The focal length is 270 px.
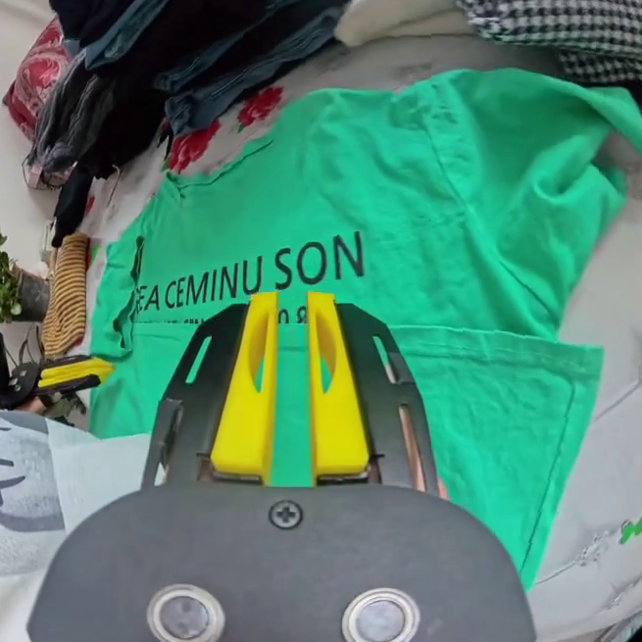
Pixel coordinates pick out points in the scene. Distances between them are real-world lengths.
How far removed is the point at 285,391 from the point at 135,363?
0.798 ft

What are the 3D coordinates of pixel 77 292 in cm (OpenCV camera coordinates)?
(-55.1, -5.9, 47.0)

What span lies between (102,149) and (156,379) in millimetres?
529

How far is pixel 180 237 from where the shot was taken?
0.31 m

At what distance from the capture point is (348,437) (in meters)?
0.07

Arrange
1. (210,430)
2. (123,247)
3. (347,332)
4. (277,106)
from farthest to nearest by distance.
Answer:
(123,247), (277,106), (347,332), (210,430)

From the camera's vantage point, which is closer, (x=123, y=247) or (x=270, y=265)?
(x=270, y=265)

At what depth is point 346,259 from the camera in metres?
0.20

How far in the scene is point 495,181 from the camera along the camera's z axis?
0.15 meters

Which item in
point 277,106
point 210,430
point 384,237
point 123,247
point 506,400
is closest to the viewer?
point 210,430

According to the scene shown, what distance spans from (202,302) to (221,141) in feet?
0.76

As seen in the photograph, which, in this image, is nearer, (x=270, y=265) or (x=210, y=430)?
(x=210, y=430)

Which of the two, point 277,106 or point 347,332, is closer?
point 347,332

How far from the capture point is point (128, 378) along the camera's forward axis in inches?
12.60

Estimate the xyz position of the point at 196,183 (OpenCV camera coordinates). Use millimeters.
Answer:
(-160, -182, 312)

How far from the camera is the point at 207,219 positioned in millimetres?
292

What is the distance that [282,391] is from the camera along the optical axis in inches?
8.54

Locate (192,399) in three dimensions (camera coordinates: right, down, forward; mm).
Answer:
(-36, 23, 71)

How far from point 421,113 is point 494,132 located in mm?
60

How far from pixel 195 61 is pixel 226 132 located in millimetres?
111

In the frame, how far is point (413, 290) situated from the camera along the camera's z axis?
0.18m

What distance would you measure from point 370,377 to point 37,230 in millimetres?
1536

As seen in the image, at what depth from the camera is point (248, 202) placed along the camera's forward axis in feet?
0.86
